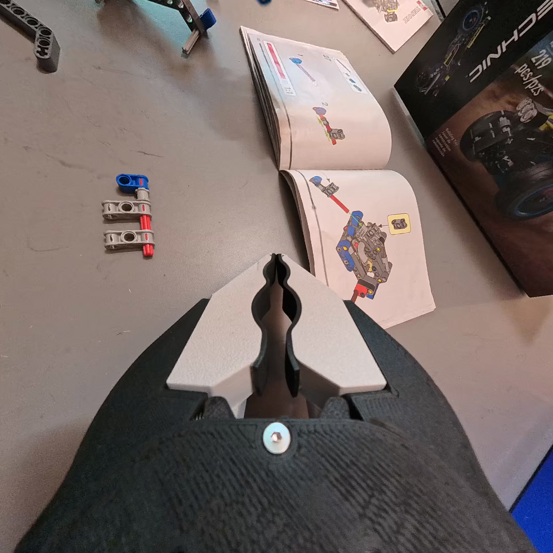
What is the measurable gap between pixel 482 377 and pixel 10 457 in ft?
0.966

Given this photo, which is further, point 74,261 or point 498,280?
point 498,280

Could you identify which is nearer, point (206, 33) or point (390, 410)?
point (390, 410)

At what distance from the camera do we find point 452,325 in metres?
0.194

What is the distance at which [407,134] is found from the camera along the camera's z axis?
0.777 ft

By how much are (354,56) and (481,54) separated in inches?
4.41

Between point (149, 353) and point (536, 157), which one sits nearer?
point (149, 353)

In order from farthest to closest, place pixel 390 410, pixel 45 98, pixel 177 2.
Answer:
pixel 177 2, pixel 45 98, pixel 390 410

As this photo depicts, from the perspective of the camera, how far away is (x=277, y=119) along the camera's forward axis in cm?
16.5

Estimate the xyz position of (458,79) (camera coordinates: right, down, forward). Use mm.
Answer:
(156, -169, 199)

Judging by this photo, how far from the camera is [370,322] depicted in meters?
0.084

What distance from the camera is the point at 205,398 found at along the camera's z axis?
61 millimetres

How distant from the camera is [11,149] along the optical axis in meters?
0.121

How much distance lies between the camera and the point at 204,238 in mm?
144

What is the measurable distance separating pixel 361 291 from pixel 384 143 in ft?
0.431

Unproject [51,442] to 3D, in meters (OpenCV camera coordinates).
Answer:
(-0.097, 0.072, 0.100)

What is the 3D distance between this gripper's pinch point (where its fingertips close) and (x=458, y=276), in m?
0.175

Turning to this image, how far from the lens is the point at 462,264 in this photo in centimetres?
21.7

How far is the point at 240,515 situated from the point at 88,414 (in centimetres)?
10.6

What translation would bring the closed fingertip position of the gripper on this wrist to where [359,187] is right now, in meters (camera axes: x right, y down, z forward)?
(0.061, -0.052, 0.020)

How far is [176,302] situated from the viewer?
130 mm

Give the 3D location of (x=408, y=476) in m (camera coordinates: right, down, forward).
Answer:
(0.025, 0.038, 0.044)

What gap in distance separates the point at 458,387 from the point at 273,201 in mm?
201

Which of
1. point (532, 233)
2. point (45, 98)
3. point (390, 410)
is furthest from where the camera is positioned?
point (532, 233)

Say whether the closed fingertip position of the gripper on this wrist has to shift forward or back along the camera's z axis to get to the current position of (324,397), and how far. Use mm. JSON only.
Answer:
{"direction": "back", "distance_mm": 85}

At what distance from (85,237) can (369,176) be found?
193mm

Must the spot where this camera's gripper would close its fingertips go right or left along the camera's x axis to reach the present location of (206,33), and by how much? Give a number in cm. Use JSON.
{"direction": "left", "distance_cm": 5.5}
